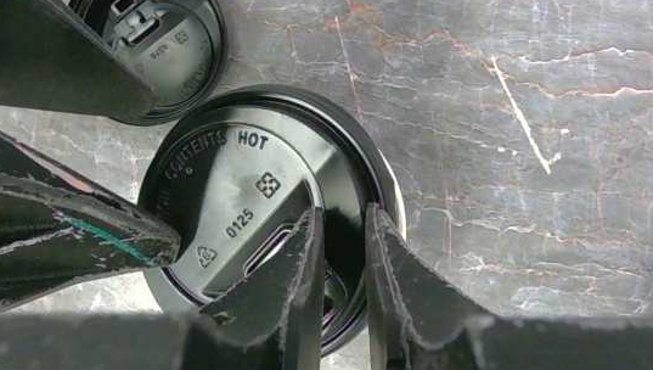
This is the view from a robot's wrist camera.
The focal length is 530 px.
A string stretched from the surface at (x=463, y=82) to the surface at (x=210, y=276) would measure 18.0 centimeters.
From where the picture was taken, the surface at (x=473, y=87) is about 28.1 centimeters away.
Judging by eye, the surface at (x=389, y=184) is 16.4 centimeters from the camera.
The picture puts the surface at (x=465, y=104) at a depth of 28.1 centimeters.
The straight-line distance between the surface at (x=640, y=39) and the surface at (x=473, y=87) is 9.1 centimeters.
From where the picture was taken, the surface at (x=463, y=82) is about 28.1 centimeters away.
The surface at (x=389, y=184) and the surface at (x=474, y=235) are 13.5 centimeters apart.
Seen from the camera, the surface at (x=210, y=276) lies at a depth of 16.9 centimeters.
